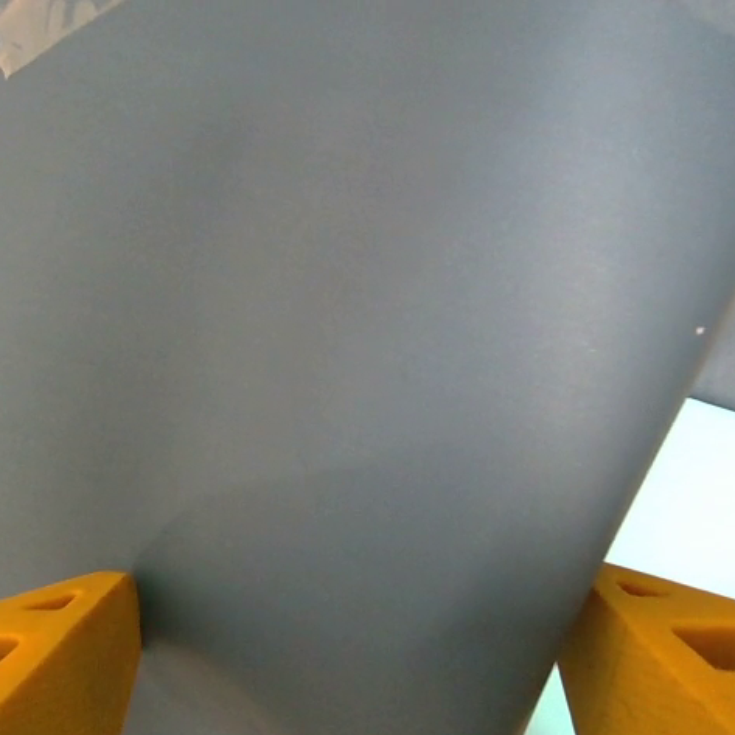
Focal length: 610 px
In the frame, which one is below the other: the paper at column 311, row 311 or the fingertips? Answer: the fingertips
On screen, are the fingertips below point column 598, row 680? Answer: no
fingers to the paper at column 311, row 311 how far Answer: 4.4 centimeters
